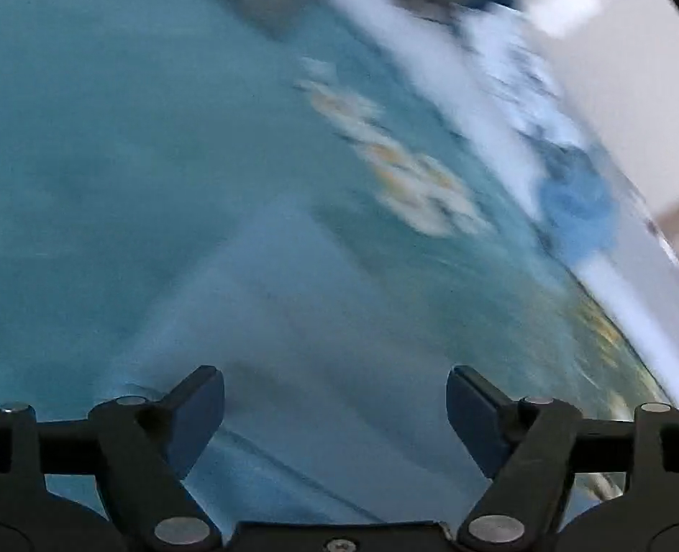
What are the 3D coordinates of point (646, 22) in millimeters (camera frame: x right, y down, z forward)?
(1059, -854, 1475)

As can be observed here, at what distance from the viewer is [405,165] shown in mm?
454

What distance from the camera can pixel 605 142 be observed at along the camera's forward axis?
1758 millimetres

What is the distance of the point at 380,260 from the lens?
34.6 cm

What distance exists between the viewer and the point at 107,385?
173 mm

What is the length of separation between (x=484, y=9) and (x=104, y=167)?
0.65 meters

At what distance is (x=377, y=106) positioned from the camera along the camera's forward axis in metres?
0.48

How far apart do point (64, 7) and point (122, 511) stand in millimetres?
288

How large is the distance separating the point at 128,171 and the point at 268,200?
8.6 cm

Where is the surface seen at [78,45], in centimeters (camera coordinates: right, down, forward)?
(-13.9, -12.0, 24.2)

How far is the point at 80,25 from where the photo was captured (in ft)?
0.82

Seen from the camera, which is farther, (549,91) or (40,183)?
(549,91)

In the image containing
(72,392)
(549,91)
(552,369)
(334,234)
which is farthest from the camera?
(549,91)

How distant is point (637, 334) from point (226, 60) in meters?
0.62

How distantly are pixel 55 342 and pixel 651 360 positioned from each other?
748 millimetres

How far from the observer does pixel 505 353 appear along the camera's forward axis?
39.4 centimetres

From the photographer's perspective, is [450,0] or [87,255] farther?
[450,0]

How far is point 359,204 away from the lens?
36.4 centimetres

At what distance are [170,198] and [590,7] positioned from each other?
1.80 meters

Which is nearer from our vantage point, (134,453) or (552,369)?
(134,453)

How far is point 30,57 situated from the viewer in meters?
0.21

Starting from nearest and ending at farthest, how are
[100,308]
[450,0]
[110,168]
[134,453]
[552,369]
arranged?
[134,453], [100,308], [110,168], [552,369], [450,0]

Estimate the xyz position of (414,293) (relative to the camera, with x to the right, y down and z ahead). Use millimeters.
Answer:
(49, 12, 352)
